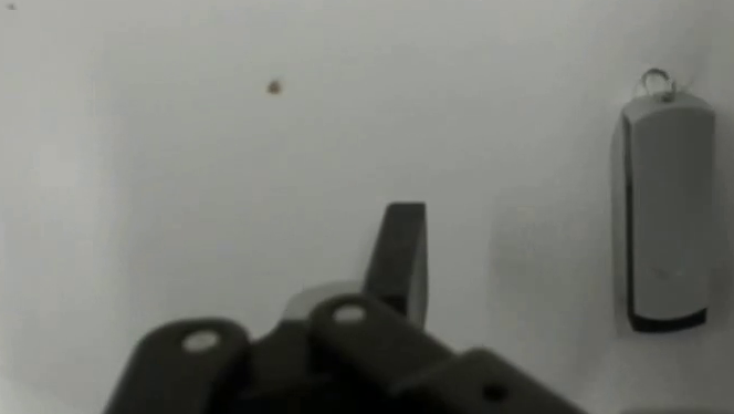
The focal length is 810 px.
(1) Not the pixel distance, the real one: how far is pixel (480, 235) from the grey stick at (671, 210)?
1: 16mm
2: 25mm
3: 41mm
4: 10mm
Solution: 3
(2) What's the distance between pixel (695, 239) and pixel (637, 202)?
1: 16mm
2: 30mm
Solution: 1
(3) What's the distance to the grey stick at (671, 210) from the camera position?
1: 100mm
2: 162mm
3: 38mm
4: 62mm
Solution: 2
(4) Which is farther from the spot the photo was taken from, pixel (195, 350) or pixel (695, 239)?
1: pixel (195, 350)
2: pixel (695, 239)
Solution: 2
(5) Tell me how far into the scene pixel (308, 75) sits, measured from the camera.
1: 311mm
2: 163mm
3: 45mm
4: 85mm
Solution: 2
